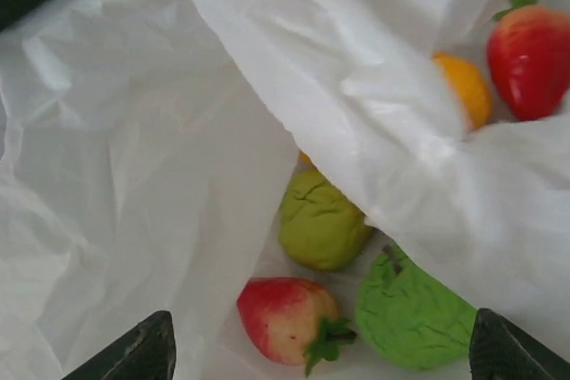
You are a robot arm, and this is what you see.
Claim one: the yellow-green pear sits left of the green apple. Claim two: the yellow-green pear sits right of the green apple. Which claim is true, the second claim or the first claim?
Answer: the first claim
Using only one horizontal arrow key, which one, left or right, walks a crosshair from the orange at pixel 465,87 onto the red-and-yellow fruit at pixel 285,318?
Answer: left
In image coordinates where y increases downward, which object has the bigger y value: the yellow-green pear or the strawberry at pixel 532,58?
Answer: the yellow-green pear
If I tell you to grab whichever is farther left in the image, which do you take, the strawberry at pixel 532,58 or the yellow-green pear?
Answer: the yellow-green pear
If some code reports x(the strawberry at pixel 532,58) < x(the green apple) for this photo, which way across the image, right or left, does its x-axis run?
Answer: left
